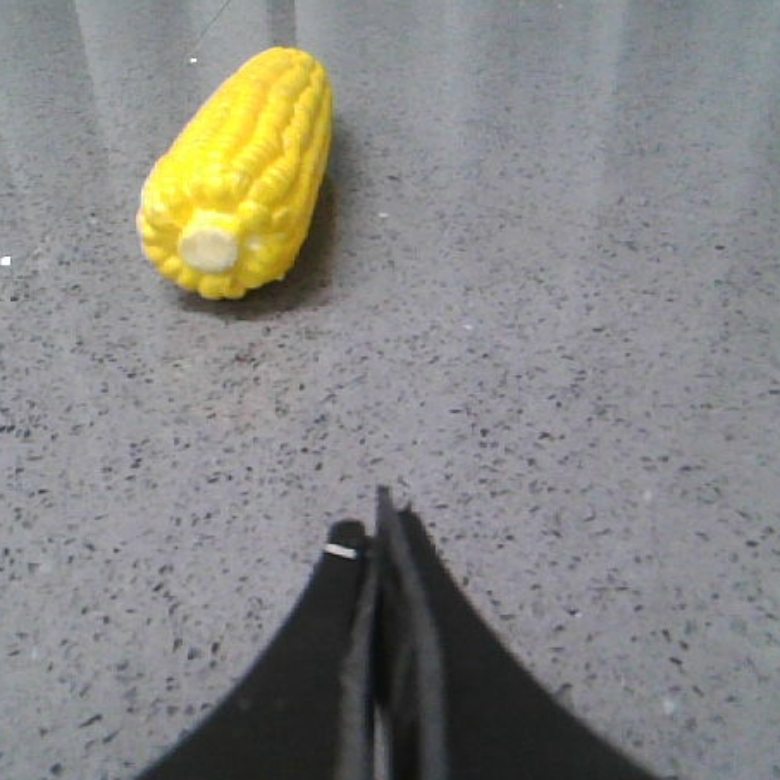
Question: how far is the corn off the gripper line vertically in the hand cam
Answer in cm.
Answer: 3.5 cm up

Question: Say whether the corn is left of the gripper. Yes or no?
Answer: yes

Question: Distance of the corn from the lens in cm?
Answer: 23.9 cm

